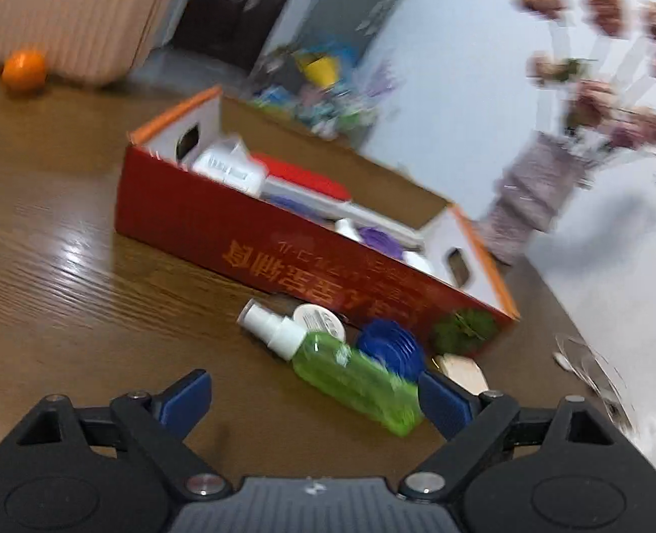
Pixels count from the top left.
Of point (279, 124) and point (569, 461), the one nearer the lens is point (569, 461).
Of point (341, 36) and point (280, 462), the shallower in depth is point (280, 462).
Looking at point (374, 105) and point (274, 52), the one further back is point (274, 52).
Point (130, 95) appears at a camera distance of 44.8 cm.
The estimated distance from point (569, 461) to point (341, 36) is 318.5 cm.
